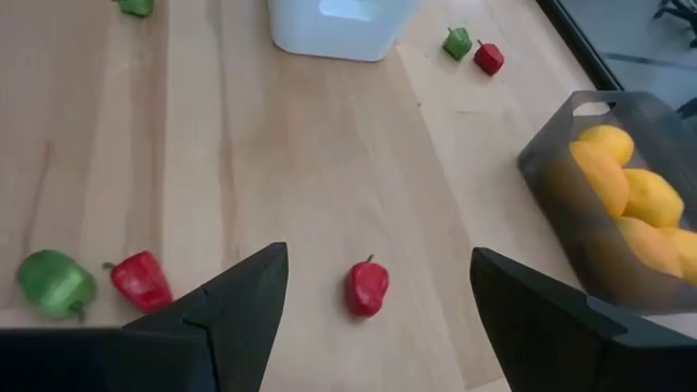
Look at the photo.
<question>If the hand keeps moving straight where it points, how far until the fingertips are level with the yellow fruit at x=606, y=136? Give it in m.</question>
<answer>0.251 metres</answer>
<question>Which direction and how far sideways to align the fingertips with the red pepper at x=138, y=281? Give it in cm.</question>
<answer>left 12.9 centimetres</answer>
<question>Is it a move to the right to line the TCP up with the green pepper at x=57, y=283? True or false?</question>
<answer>false</answer>
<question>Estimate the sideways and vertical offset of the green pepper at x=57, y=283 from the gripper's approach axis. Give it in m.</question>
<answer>left 0.166 metres, down 0.051 metres</answer>
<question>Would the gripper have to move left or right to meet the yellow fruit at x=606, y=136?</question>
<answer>right</answer>
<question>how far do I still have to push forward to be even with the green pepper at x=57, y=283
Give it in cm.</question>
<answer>6.1 centimetres</answer>
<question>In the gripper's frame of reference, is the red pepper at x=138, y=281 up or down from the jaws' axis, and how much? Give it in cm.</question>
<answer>down 5.7 centimetres</answer>
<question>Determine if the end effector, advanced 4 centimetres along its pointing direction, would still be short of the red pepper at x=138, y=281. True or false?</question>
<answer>true</answer>
